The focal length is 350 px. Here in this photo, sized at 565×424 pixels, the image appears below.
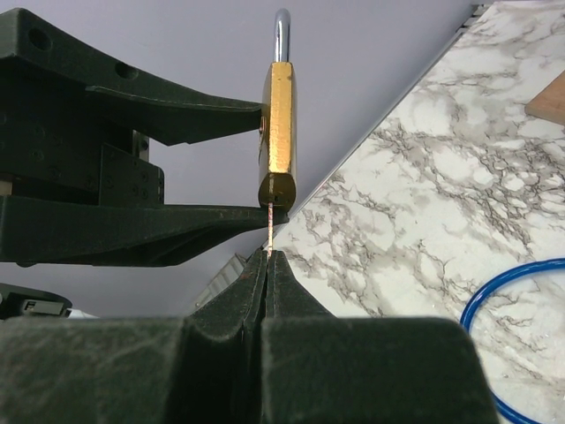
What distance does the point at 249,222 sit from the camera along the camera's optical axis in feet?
0.565

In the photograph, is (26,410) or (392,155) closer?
(26,410)

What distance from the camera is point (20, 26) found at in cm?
12.5

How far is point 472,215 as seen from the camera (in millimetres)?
490

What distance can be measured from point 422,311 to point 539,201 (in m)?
0.209

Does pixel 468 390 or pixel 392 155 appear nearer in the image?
pixel 468 390

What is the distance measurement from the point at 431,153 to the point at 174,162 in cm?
44.3

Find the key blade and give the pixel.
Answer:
(270, 231)

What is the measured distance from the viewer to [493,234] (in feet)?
1.508

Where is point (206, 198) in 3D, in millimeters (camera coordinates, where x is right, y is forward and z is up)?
(-150, 660, 30)

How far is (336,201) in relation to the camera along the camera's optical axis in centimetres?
66.1

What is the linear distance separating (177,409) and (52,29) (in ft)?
0.523

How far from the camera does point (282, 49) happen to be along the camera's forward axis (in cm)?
15.2

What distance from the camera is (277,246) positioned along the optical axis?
0.694 metres

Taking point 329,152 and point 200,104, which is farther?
point 329,152

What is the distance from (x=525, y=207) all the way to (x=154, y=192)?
0.467 metres

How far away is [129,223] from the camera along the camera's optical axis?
14.4 centimetres

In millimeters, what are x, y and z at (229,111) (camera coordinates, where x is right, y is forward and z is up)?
(-28, 174, 51)
